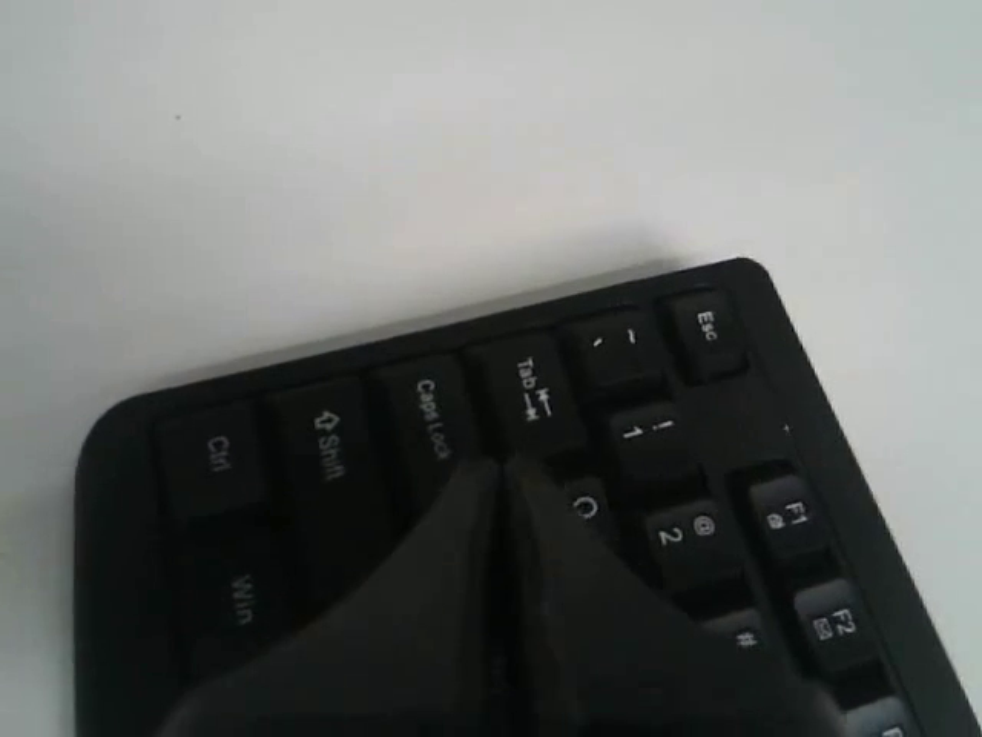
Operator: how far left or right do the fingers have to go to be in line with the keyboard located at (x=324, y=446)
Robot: It comes to 3.1 centimetres to the left.
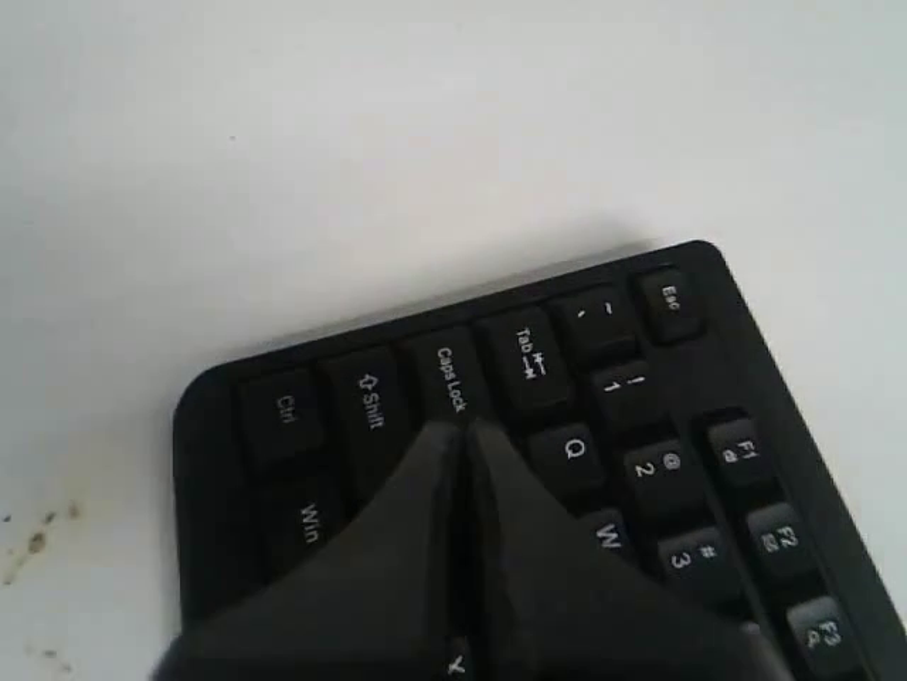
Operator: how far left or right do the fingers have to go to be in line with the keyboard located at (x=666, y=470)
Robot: It comes to 4.6 centimetres to the right.
